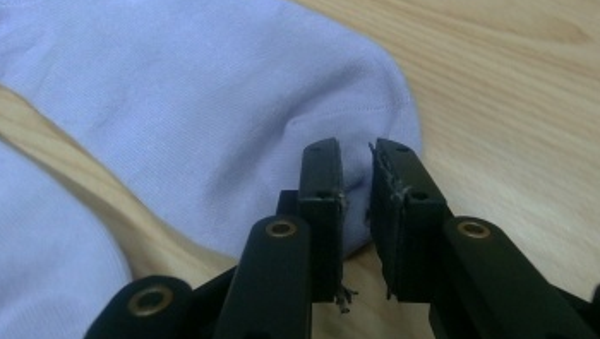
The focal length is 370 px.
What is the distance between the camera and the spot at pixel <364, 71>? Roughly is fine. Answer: 4 inches.
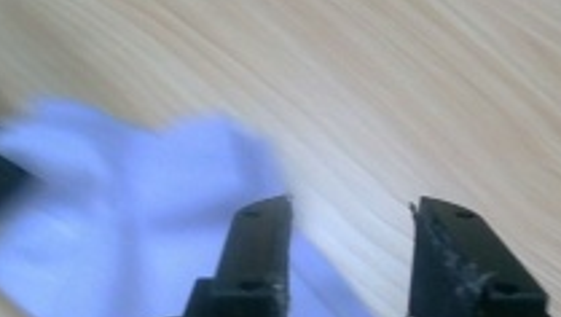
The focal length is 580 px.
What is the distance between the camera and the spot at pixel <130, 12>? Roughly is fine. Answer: 10 inches.
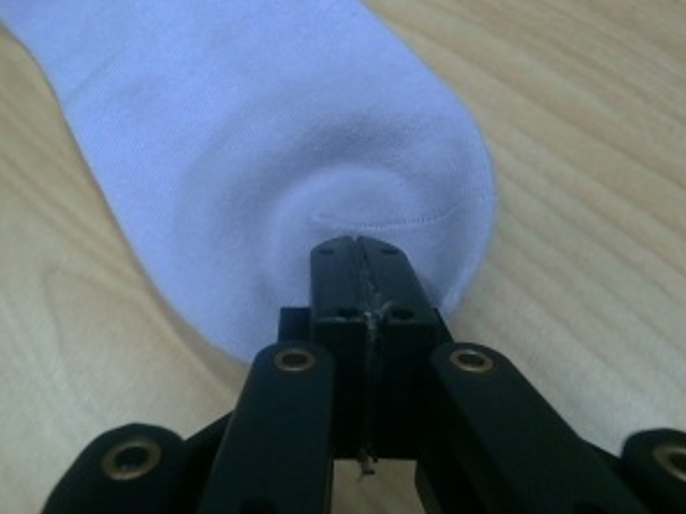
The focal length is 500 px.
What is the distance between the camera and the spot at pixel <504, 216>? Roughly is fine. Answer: 5 inches.
